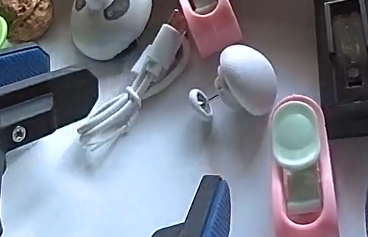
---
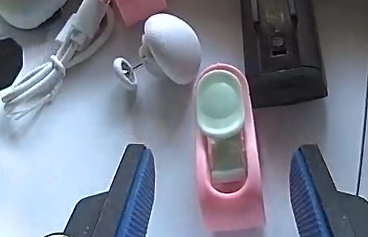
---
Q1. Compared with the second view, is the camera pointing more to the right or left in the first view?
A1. left

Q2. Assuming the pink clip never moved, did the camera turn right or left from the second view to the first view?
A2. left

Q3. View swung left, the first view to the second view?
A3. no

